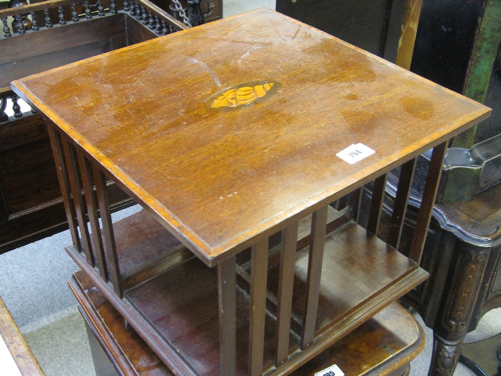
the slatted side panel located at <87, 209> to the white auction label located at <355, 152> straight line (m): 0.41
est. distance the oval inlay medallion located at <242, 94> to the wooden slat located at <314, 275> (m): 0.28
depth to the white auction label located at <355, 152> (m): 1.17
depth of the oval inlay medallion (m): 1.28
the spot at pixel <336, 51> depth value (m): 1.40
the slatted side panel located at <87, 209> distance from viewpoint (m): 1.32
